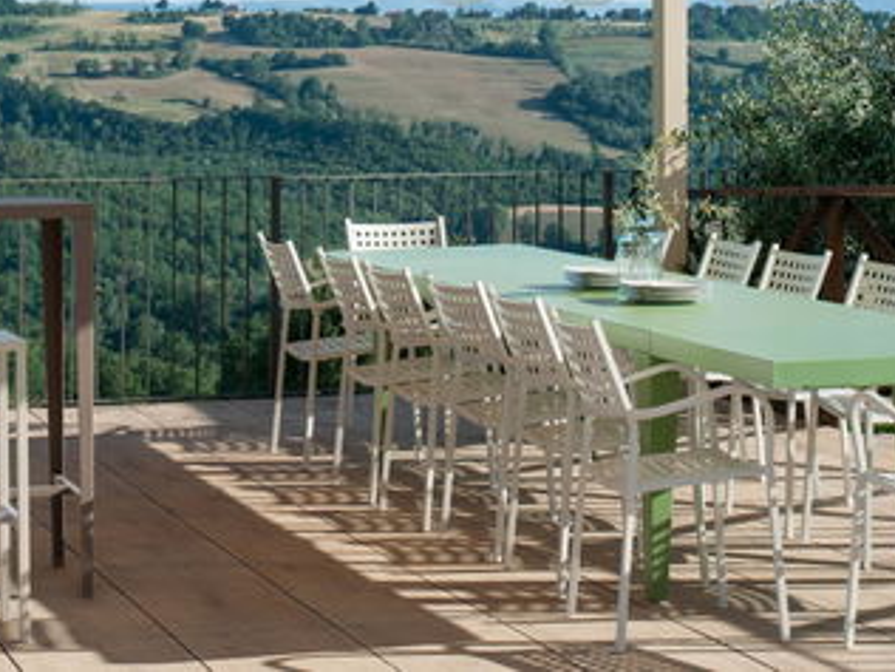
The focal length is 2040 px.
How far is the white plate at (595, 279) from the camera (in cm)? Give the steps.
Edge pixels: (565, 277), (619, 277)
True size: about 17.8 cm
Size in pixels = 619 - 565 = 54 px
Depth = focal length * true size / size in pixels = 2040 * 17.8 / 54 = 672.4 cm
